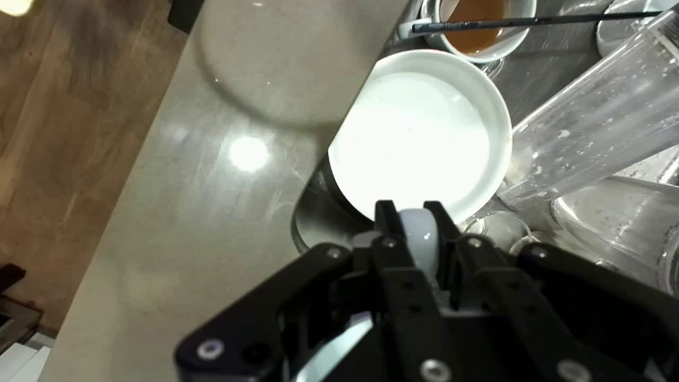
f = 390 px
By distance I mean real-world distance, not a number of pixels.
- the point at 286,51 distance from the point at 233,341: 16.8 cm
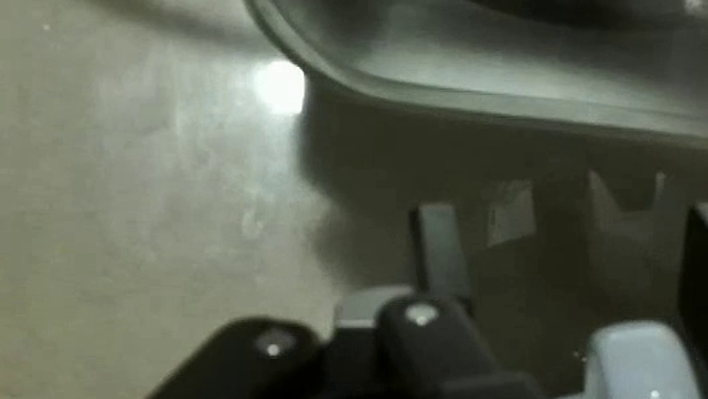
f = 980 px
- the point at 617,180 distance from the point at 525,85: 5.7 cm
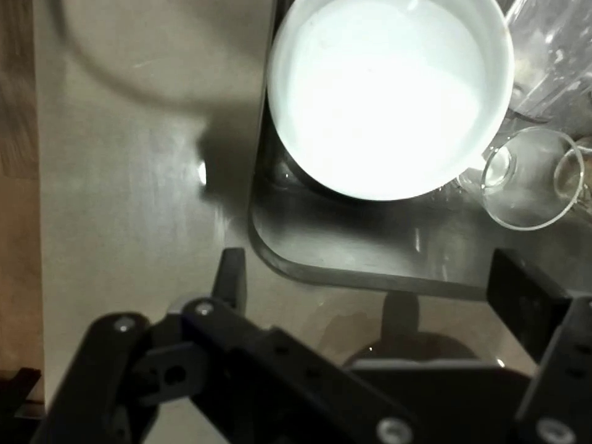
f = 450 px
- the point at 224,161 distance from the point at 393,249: 15.0 cm
